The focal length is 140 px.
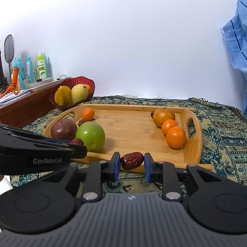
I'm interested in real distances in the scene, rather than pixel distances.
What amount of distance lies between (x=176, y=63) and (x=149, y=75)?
0.495 ft

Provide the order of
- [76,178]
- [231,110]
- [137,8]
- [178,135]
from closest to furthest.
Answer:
[76,178] < [178,135] < [231,110] < [137,8]

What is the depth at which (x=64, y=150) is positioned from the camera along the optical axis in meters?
0.115

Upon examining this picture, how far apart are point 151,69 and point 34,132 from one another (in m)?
0.589

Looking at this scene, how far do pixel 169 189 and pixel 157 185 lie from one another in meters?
0.157

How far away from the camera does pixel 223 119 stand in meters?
0.386

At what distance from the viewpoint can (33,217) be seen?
0.038 meters

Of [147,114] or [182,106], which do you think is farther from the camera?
[182,106]

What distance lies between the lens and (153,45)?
0.611 m

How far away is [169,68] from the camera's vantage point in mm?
635

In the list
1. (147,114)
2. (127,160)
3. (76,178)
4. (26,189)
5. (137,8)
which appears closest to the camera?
(26,189)

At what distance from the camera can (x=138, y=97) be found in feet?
2.429

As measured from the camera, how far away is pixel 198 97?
0.644 metres

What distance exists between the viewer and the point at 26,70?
66.0 centimetres

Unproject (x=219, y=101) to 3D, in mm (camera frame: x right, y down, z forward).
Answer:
(496, -111, 612)

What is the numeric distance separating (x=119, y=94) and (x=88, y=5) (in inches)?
23.17

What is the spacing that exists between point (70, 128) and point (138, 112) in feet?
0.706

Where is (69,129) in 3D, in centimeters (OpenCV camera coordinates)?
(-11.9, 1.4, 30.0)

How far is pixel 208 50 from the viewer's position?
531 millimetres

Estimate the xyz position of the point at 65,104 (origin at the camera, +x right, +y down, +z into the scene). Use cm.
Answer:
(-24.6, -7.7, 55.9)

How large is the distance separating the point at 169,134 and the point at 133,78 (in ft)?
1.730

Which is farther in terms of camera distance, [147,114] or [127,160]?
[147,114]

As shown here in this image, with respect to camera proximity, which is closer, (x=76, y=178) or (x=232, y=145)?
(x=76, y=178)
